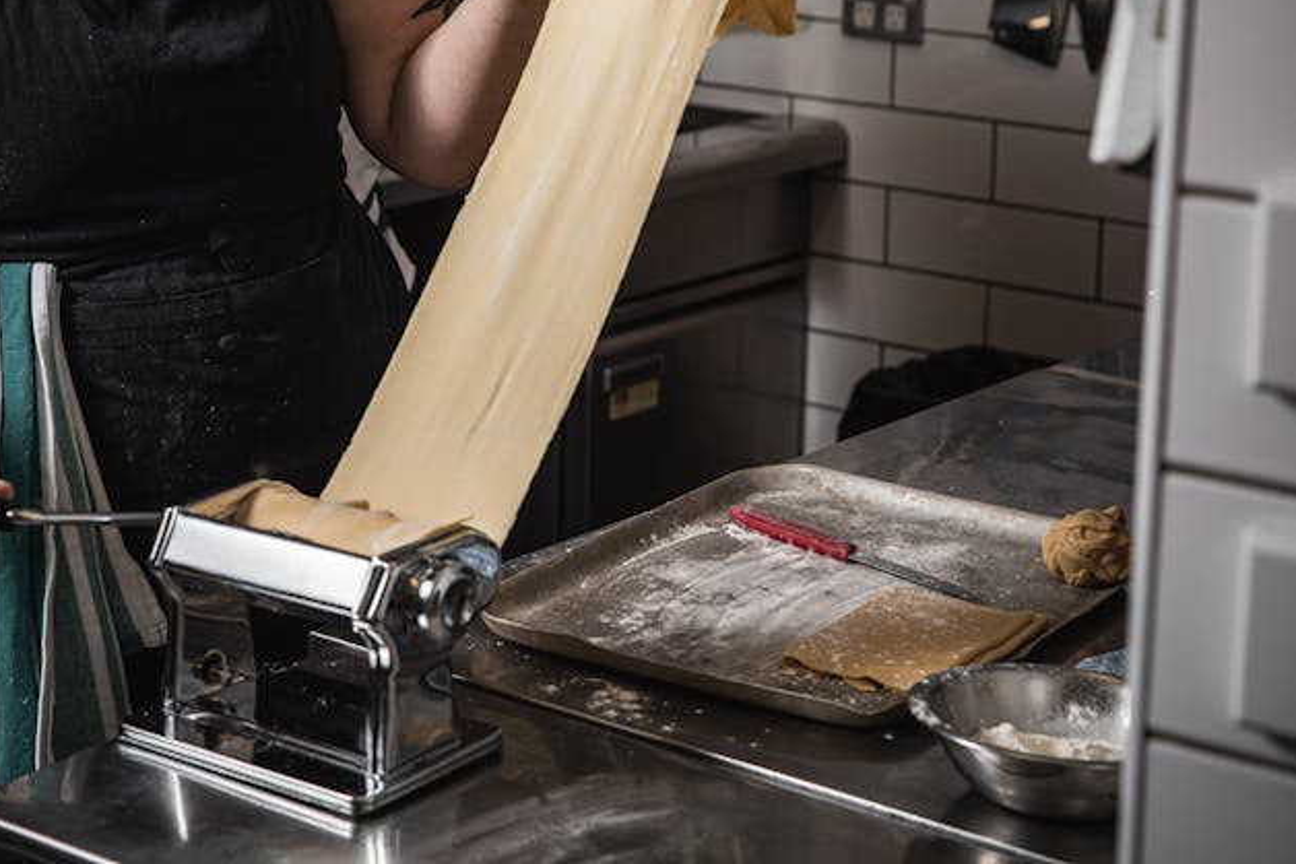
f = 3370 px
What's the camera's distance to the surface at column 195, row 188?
I'd estimate 283.9 centimetres.
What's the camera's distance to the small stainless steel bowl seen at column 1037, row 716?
I'd estimate 238.1 centimetres.
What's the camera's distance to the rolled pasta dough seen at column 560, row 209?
I'd estimate 258.1 centimetres.
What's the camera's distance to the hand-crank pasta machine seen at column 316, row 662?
I'd estimate 243.0 centimetres.
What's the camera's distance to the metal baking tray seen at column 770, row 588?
I'd estimate 266.4 centimetres.
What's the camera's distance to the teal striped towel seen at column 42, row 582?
I'd estimate 281.3 centimetres.
